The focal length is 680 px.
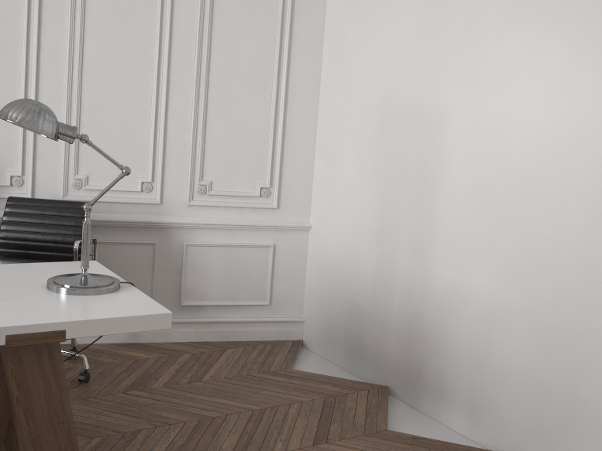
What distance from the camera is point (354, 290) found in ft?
13.7

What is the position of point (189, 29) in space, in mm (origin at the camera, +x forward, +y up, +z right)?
(4147, 1212, -687)

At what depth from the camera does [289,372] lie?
4.03m

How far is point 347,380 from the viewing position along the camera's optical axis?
3.97 meters

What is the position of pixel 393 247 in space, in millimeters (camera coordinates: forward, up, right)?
(3873, -125, 521)

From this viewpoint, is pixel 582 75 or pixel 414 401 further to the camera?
pixel 414 401

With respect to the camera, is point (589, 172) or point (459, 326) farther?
point (459, 326)

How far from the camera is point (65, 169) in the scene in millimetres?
4049

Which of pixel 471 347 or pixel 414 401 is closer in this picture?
pixel 471 347

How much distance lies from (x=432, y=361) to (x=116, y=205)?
208 cm

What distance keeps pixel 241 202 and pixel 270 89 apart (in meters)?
0.75

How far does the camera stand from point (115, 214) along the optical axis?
418 centimetres

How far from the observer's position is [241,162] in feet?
14.4

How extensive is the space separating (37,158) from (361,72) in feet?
6.55

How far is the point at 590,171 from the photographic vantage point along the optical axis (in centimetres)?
285

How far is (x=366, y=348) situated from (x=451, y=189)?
45.2 inches

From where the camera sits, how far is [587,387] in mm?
2888

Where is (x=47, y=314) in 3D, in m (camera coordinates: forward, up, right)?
(2.21, -0.29, -0.82)

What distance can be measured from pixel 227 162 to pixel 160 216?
54 centimetres

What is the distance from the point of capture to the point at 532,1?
121 inches

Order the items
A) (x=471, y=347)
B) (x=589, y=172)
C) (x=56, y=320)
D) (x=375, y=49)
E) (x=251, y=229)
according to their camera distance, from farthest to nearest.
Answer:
(x=251, y=229) > (x=375, y=49) > (x=471, y=347) > (x=589, y=172) > (x=56, y=320)

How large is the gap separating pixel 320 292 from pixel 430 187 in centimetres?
120

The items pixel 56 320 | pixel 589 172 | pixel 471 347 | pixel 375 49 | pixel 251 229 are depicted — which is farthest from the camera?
pixel 251 229
